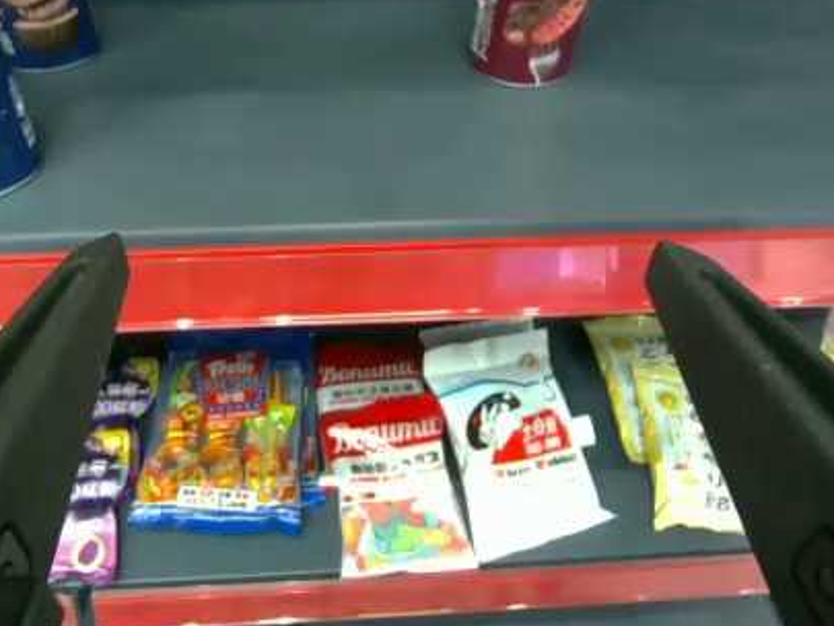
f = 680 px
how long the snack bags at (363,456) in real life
17.0cm
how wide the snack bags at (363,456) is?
10.8cm
